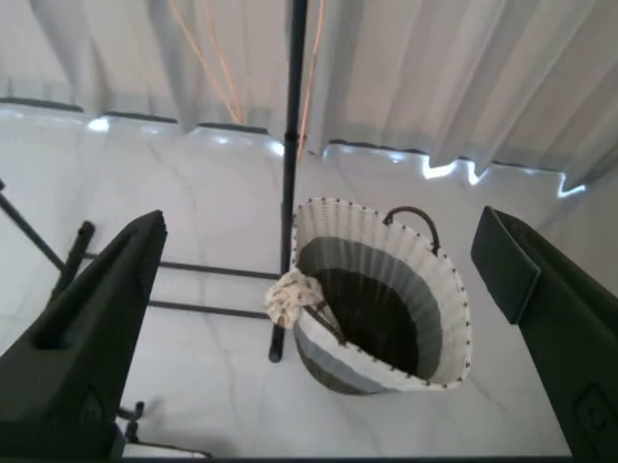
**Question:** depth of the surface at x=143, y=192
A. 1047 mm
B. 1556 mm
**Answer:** B. 1556 mm

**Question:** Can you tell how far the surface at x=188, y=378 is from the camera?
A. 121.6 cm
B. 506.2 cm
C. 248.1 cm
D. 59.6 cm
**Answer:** A. 121.6 cm

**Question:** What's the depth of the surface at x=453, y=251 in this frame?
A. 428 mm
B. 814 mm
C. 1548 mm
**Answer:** C. 1548 mm

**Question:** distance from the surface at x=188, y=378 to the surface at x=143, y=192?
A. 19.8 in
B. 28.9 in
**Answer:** B. 28.9 in

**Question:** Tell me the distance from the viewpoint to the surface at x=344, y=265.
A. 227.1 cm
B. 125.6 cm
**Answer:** B. 125.6 cm

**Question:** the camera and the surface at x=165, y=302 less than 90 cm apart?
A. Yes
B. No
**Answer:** B. No

